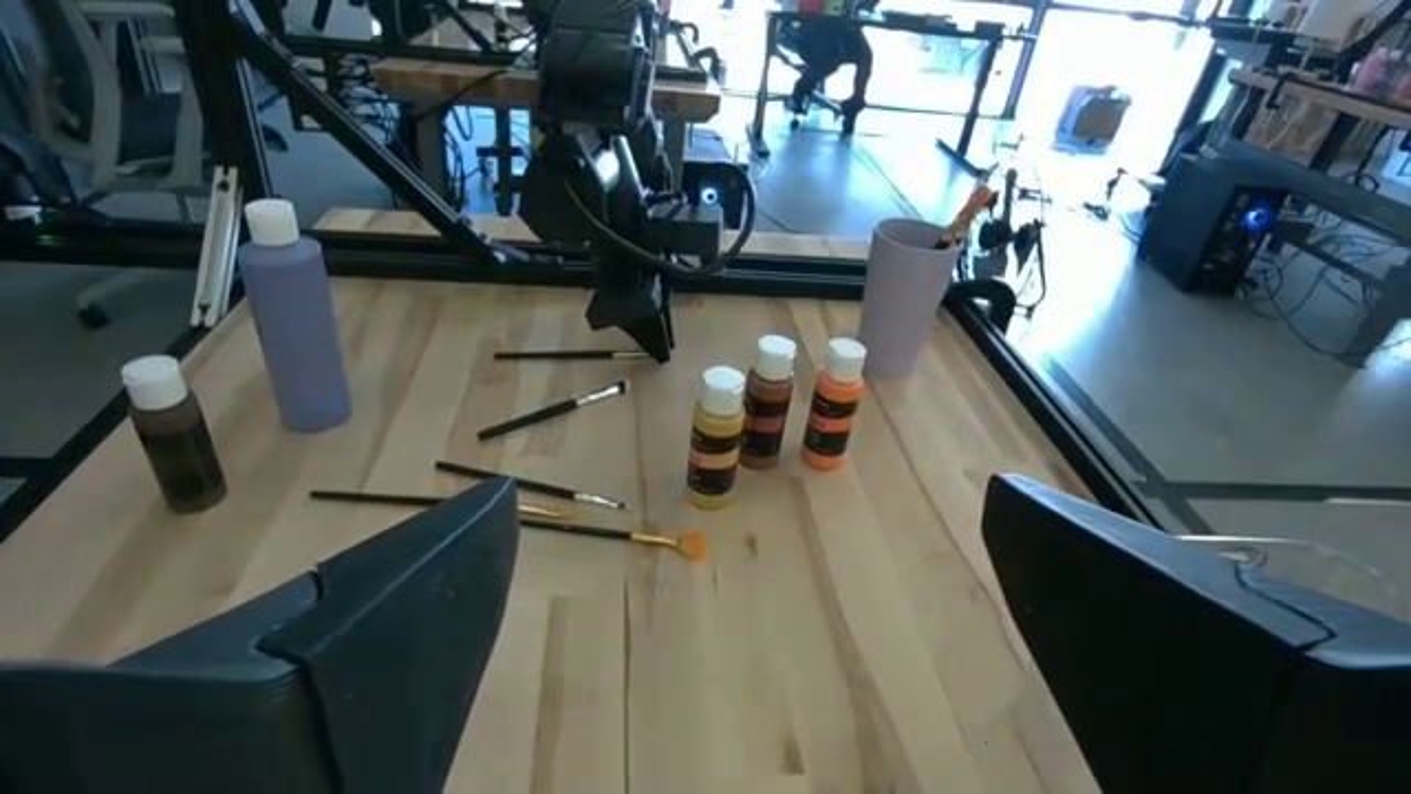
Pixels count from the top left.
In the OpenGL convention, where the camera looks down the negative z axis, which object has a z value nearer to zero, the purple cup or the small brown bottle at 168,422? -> the small brown bottle
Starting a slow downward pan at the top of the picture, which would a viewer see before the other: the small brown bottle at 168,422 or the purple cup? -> the purple cup
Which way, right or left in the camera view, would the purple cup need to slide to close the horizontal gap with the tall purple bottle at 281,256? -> left
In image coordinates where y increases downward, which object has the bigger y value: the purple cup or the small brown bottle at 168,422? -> the small brown bottle
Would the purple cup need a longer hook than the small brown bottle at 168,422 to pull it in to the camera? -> yes
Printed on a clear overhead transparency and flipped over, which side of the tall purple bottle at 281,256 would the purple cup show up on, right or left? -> left
